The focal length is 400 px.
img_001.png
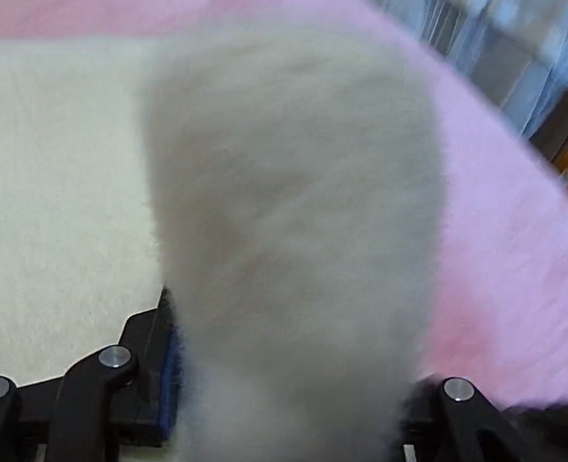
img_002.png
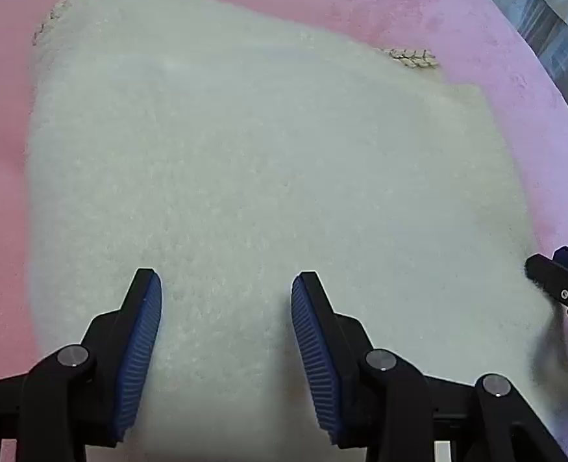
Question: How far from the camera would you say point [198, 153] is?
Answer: approx. 14.9 cm

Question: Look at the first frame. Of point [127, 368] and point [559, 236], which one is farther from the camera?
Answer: point [559, 236]

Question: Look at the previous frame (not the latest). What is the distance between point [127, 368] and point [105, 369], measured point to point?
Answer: approx. 0.5 cm

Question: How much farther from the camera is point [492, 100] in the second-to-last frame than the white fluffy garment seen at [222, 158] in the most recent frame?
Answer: 69.9 cm

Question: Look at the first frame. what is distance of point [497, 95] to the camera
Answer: approx. 83.7 cm

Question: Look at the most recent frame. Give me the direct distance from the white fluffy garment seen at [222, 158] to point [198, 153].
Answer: approx. 0.9 cm

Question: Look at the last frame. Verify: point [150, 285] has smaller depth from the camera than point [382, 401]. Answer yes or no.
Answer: no

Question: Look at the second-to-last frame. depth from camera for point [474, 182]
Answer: approx. 27.4 cm

